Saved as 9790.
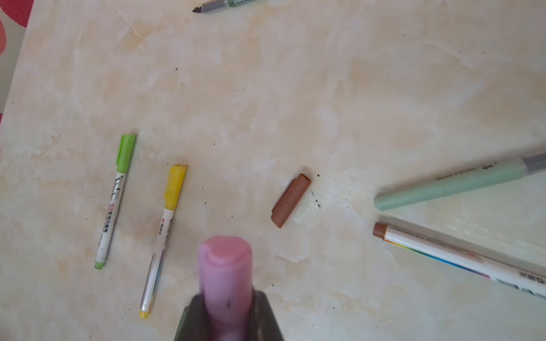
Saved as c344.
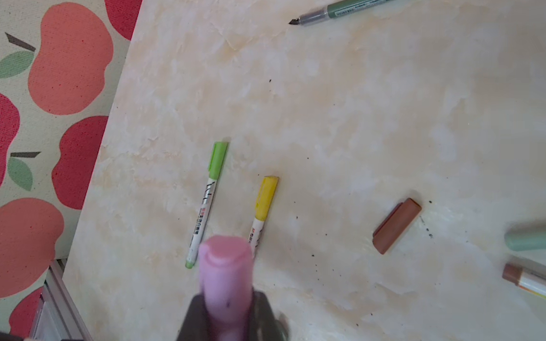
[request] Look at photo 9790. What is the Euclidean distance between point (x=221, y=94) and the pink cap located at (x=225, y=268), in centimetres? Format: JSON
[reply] {"result_cm": 23.5}
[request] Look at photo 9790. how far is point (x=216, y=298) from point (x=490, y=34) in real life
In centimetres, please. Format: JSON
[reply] {"result_cm": 23.3}
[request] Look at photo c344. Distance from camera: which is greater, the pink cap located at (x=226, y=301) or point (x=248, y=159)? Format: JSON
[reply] {"result": "point (x=248, y=159)"}
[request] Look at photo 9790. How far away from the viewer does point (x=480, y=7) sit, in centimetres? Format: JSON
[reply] {"result_cm": 22.1}
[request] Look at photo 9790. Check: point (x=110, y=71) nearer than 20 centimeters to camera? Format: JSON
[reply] {"result": false}
